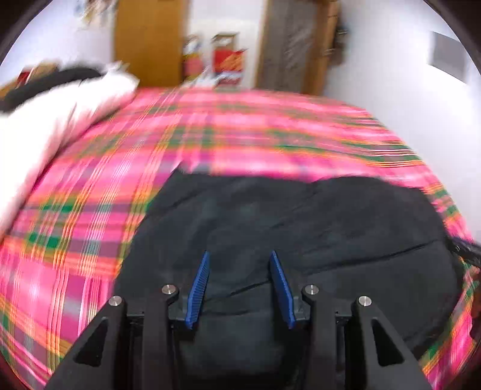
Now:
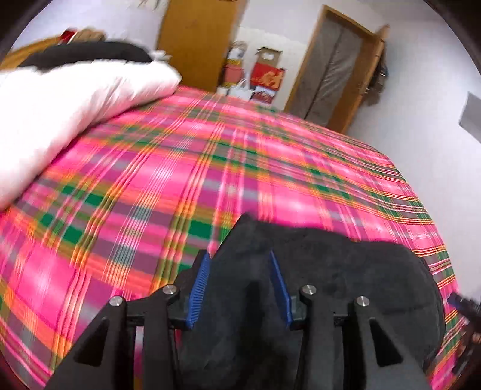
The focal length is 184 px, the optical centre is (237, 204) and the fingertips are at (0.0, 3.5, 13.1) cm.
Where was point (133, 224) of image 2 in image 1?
[98, 219]
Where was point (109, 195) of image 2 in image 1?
[78, 201]
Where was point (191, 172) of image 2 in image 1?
[147, 161]
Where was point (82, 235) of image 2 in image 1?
[60, 240]
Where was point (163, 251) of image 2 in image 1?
[124, 235]
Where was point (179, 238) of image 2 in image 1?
[136, 220]
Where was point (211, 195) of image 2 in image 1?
[166, 176]
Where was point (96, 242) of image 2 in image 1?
[71, 243]
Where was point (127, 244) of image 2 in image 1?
[94, 237]
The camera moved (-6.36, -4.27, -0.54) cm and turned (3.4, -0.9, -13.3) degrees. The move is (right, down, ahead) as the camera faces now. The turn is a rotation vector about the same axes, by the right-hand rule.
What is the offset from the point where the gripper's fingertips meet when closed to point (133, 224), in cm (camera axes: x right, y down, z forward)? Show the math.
In image 1: (98, 219)
Lens distortion: too large to triangulate
Depth ≈ 23.7 cm
Right of the camera ≈ -15.2 cm
Down from the camera ≈ 2.9 cm
Offset = (right, down, depth) − fingertips = (-15.2, 2.9, 23.7) − (0.0, 3.5, 13.1) = (-15.2, -0.6, 10.6) cm
Between the fingers? no
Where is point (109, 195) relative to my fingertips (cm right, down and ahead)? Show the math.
In image 1: (78, 201)
Lens distortion: too large to triangulate
Depth ≈ 25.6 cm
Right of the camera ≈ -21.6 cm
Down from the camera ≈ -1.6 cm
Offset = (right, down, depth) − fingertips = (-21.6, -1.6, 25.6) − (0.0, 3.5, 13.1) = (-21.6, -5.1, 12.5) cm
Between the fingers? no
